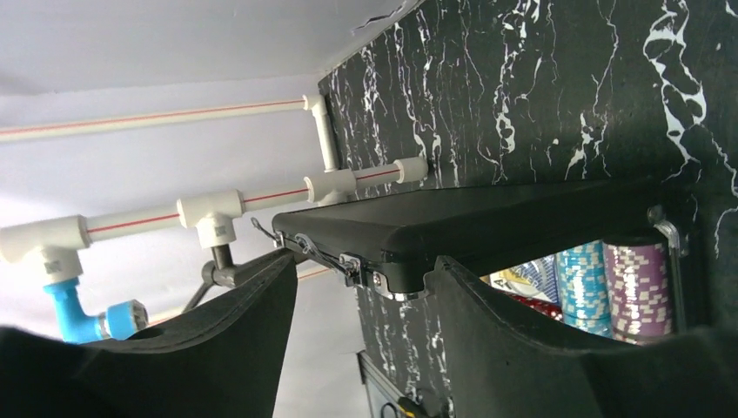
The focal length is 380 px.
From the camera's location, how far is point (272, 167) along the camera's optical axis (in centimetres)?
87.1

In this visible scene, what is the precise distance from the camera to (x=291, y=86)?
86.0 centimetres

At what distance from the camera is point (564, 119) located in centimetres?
33.9

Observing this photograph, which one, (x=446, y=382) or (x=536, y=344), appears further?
(x=446, y=382)

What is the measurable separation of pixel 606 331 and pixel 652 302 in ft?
0.180

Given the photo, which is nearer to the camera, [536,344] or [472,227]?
[536,344]

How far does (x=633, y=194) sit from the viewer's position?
0.230 meters

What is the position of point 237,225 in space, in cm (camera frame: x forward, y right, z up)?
(83.9, -29.5, -2.9)

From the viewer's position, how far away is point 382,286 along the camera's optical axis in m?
0.172

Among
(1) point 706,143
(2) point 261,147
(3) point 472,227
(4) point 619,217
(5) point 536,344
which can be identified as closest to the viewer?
(5) point 536,344

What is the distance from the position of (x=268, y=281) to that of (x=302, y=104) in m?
0.797

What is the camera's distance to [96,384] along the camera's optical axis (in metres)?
0.045

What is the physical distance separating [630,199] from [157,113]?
0.809m

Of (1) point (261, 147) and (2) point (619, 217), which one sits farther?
(1) point (261, 147)

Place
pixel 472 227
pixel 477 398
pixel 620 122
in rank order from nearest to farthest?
1. pixel 477 398
2. pixel 472 227
3. pixel 620 122

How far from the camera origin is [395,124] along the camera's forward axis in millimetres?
607

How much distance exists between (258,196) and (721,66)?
40.9cm

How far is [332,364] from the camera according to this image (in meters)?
0.986

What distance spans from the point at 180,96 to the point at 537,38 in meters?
0.690

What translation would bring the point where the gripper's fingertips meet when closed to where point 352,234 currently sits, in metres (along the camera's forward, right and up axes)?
(0.055, -0.002, 0.006)

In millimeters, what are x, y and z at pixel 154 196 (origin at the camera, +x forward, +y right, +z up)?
(764, -439, 34)

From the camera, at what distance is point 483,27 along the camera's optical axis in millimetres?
402

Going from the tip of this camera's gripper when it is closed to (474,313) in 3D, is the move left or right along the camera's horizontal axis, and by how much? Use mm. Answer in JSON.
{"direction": "right", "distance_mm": 34}

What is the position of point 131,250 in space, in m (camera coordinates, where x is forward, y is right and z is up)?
(0.755, -0.480, -0.075)

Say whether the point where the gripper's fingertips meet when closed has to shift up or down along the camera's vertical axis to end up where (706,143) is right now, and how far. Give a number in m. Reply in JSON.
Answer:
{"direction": "up", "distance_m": 0.064}

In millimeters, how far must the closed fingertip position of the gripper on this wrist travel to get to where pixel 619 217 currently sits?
173

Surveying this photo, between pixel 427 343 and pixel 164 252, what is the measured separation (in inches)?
22.18
